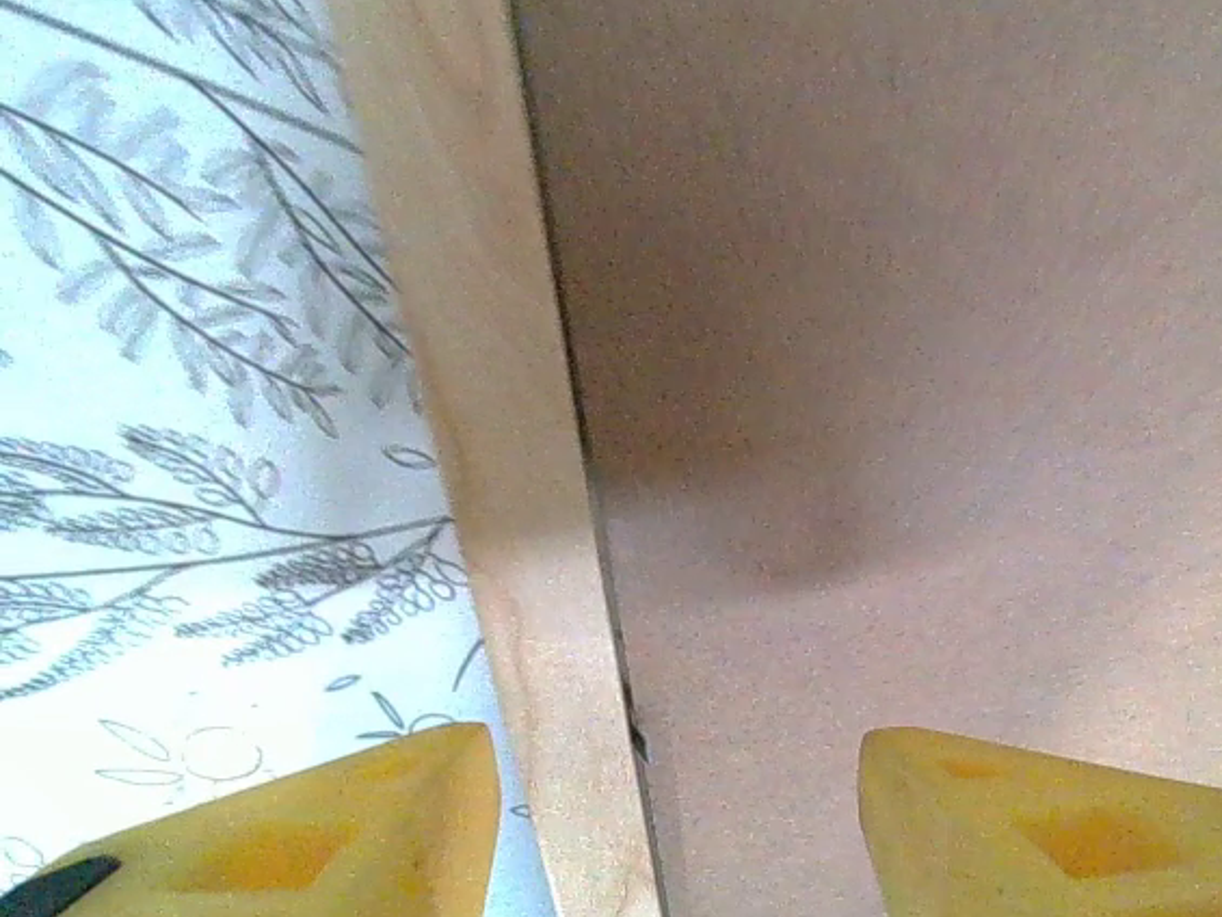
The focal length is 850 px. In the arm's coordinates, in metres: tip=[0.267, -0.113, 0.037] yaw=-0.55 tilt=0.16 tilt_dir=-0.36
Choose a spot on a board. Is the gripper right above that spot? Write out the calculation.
Board: at (972, 321)
Spot straight below the gripper: (686, 633)
Gap right in the image ≈ 0.035 m
Gap up in the image ≈ 0.042 m
Image right, in the arm's axes = (cos(yaw), sin(yaw)) = (cos(-0.55), sin(-0.55)) = (0.853, -0.523)
Image up, in the arm's axes = (-sin(yaw), cos(yaw)) = (0.523, 0.853)
Move = gap right × image right + gap up × image up = 0.035 × (0.853, -0.523) + 0.042 × (0.523, 0.853) = (0.052, 0.018) m
New position = tip + move = (0.267, -0.113) + (0.052, 0.018) = (0.319, -0.095) m
Length of the move = √(0.052² + 0.018²) = 0.055 m
Lined up (within 0.02 m)? 0.055 ≥ 0.02, so no
